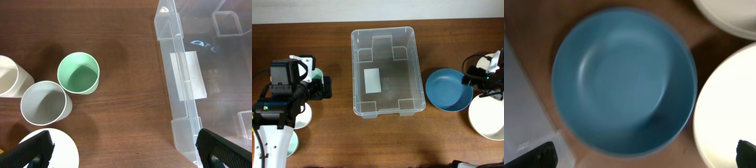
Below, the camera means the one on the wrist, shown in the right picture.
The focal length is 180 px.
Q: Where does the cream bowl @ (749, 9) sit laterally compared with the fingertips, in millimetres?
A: I'd say 150mm to the right.
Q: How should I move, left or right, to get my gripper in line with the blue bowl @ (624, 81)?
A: Confirmed: left.
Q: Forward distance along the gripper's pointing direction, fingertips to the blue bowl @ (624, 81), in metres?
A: Roughly 0.195m.
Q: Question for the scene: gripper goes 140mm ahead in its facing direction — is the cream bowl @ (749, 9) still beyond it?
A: Yes
